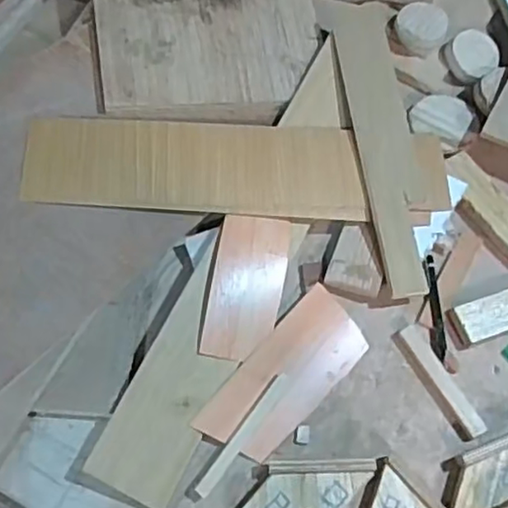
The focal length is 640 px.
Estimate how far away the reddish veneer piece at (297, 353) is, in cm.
63.5
